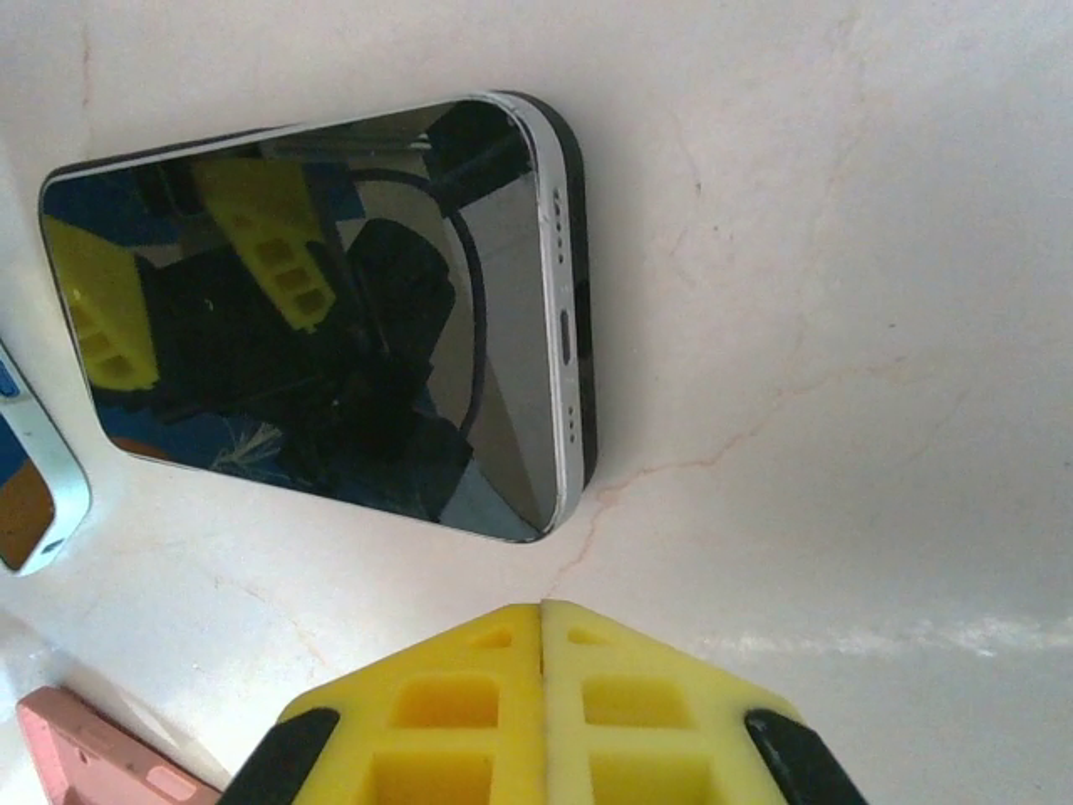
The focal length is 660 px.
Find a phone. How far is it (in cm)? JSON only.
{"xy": [337, 311], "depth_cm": 12.1}
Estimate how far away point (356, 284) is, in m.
0.12
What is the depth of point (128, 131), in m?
0.16
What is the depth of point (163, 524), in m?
0.20
